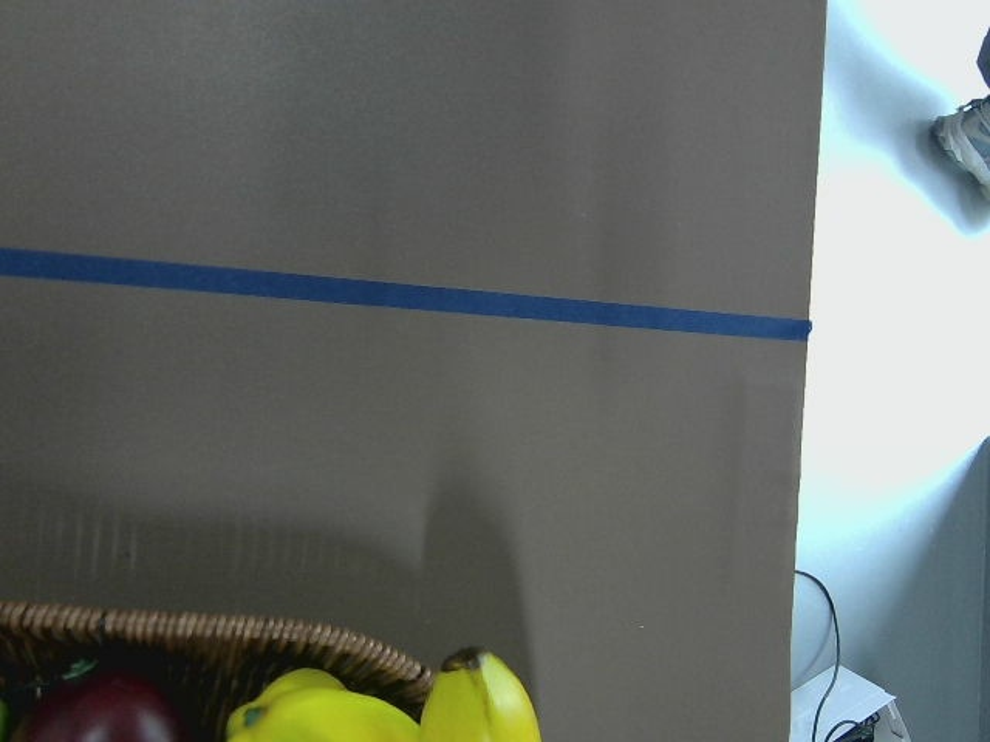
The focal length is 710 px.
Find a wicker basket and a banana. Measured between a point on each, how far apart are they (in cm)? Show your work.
Wicker basket: pixel (218, 660), depth ≈ 25.9 cm
Banana: pixel (480, 702), depth ≈ 21.1 cm
Gap across the image ≈ 9.6 cm
Depth gap = 25.9 - 21.1 = 4.8 cm
Total distance = √(gap across the image² + depth gap²) = √(9.6² + 4.8²) = 10.7 cm
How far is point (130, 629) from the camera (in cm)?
23.1
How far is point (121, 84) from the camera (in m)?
0.273
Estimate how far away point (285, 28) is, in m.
0.287
